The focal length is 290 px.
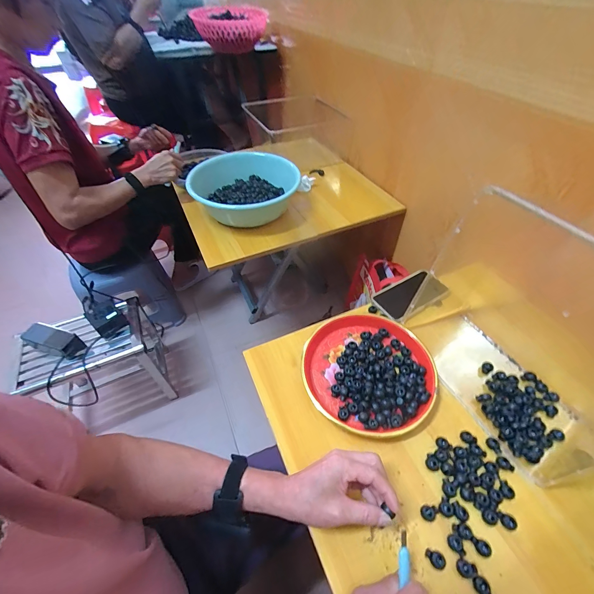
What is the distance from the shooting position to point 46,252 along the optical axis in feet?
5.96

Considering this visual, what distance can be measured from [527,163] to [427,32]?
37.8 cm

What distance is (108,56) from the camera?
41.54 inches

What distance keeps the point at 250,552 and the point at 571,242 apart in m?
0.75

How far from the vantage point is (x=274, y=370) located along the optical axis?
575 mm

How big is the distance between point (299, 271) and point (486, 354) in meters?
0.71

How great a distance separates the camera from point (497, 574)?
1.133ft

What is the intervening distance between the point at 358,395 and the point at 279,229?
0.50 meters

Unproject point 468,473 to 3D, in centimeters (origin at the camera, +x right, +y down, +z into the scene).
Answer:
(23.7, 24.4, 40.7)

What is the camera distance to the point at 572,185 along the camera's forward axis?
0.49 metres

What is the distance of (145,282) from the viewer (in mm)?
1009

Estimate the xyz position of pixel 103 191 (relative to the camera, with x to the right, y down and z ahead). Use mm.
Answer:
(-481, -263, 731)

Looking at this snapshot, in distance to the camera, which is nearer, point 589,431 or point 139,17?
point 589,431

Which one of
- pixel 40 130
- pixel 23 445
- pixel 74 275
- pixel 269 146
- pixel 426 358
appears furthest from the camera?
pixel 269 146

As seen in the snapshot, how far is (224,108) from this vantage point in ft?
3.90

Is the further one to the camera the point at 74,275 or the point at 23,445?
the point at 74,275

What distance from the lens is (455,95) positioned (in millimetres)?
642

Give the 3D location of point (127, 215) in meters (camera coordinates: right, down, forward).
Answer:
(-0.471, -0.226, 0.817)

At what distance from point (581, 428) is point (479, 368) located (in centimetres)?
15.3

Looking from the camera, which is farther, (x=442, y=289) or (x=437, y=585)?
(x=442, y=289)

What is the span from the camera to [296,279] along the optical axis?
114.9 centimetres

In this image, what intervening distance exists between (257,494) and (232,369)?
2.255 ft

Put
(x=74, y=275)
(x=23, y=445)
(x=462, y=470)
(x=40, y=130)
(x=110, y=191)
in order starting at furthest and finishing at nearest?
(x=74, y=275) → (x=110, y=191) → (x=40, y=130) → (x=462, y=470) → (x=23, y=445)
